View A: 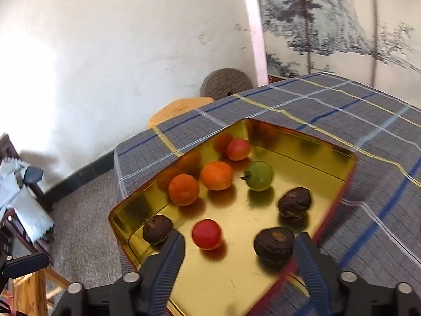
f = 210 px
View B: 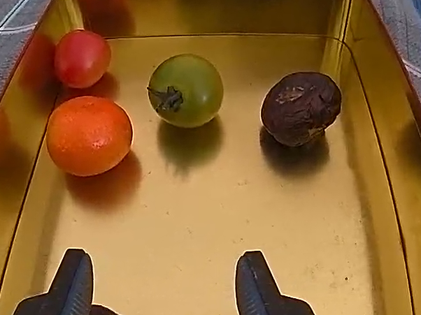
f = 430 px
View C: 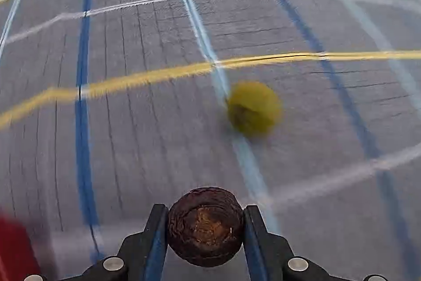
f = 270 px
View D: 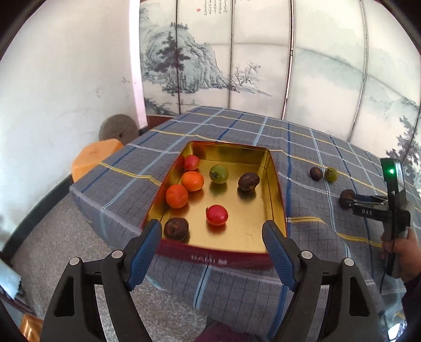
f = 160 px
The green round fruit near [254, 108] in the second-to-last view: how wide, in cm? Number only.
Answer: 3.5
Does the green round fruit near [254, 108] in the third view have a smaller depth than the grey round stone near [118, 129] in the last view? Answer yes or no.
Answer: Yes.
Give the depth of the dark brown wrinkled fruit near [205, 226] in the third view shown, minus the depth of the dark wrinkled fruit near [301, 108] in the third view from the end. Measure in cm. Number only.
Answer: -8.3
